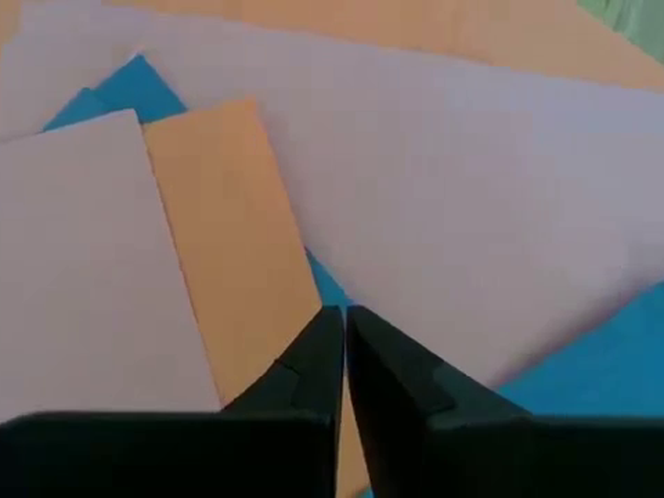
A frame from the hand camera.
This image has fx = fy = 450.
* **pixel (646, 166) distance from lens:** 18.7 cm.
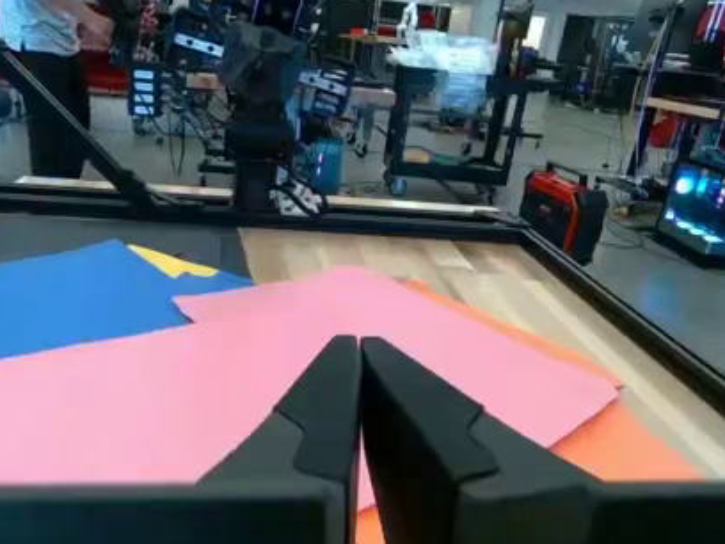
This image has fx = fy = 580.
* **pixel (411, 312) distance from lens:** 54.9 cm.
